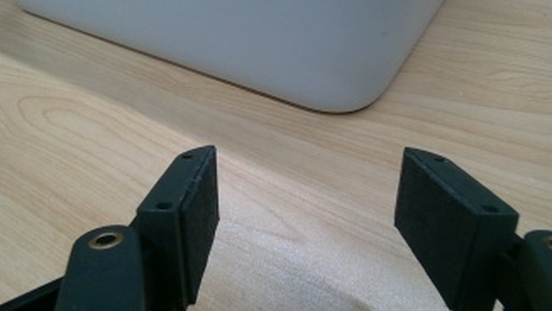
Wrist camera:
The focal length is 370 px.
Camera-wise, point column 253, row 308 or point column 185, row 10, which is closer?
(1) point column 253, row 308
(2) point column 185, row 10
(1) point column 253, row 308
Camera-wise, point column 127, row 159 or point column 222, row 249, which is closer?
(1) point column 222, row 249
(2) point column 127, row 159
(1) point column 222, row 249
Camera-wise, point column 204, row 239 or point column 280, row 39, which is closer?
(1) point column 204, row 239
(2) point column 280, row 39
(1) point column 204, row 239
